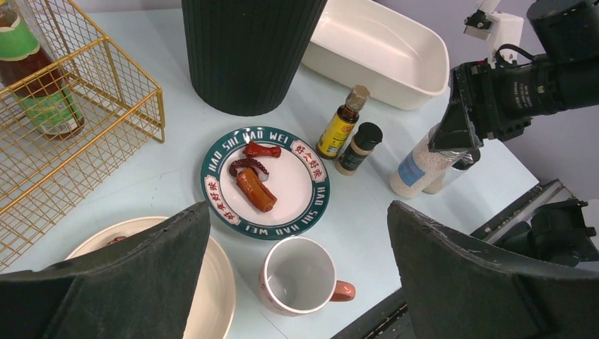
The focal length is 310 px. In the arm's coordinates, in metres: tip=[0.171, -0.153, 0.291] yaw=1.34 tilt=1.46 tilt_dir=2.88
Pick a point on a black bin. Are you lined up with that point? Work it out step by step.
Black bin: pixel (248, 35)
Where the gripper would land if it went straight down: (239, 307)
Error right in the image ≈ -0.039 m (measured in the arm's xy plane; from this camera angle, the point appears right of the landing spot)
Error up in the image ≈ 0.302 m
Image right, in the arm's axes = (cos(yaw), sin(yaw)) = (cos(1.34), sin(1.34)) = (0.229, 0.973)
Image up, in the arm's axes = (-sin(yaw), cos(yaw)) = (-0.973, 0.229)
Move = error right × image right + error up × image up = -0.039 × (0.229, 0.973) + 0.302 × (-0.973, 0.229) = (-0.303, 0.031) m
New position = tip + move = (0.171, -0.153) + (-0.303, 0.031) = (-0.132, -0.122) m
Length of the move = √((-0.303)² + 0.031²) = 0.305 m
Lined up (within 0.02 m)? 0.305 ≥ 0.02, so no
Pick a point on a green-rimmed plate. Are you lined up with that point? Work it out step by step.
Green-rimmed plate: pixel (298, 183)
Where the gripper would land if it went straight down: (239, 307)
Error right in the image ≈ 0.075 m
Error up in the image ≈ 0.189 m
Image right, in the arm's axes = (cos(yaw), sin(yaw)) = (cos(1.34), sin(1.34)) = (0.229, 0.973)
Image up, in the arm's axes = (-sin(yaw), cos(yaw)) = (-0.973, 0.229)
Move = error right × image right + error up × image up = 0.075 × (0.229, 0.973) + 0.189 × (-0.973, 0.229) = (-0.167, 0.116) m
New position = tip + move = (0.171, -0.153) + (-0.167, 0.116) = (0.004, -0.037) m
Length of the move = √((-0.167)² + 0.116²) = 0.203 m
Lined up (within 0.02 m)? 0.203 ≥ 0.02, so no
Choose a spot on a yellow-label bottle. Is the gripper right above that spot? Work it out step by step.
Yellow-label bottle: pixel (335, 134)
Where the gripper would land if it went straight down: (239, 307)
Error right in the image ≈ 0.121 m
Error up in the image ≈ 0.254 m
Image right, in the arm's axes = (cos(yaw), sin(yaw)) = (cos(1.34), sin(1.34)) = (0.229, 0.973)
Image up, in the arm's axes = (-sin(yaw), cos(yaw)) = (-0.973, 0.229)
Move = error right × image right + error up × image up = 0.121 × (0.229, 0.973) + 0.254 × (-0.973, 0.229) = (-0.219, 0.176) m
New position = tip + move = (0.171, -0.153) + (-0.219, 0.176) = (-0.048, 0.023) m
Length of the move = √((-0.219)² + 0.176²) = 0.281 m
Lined up (within 0.02 m)? 0.281 ≥ 0.02, so no
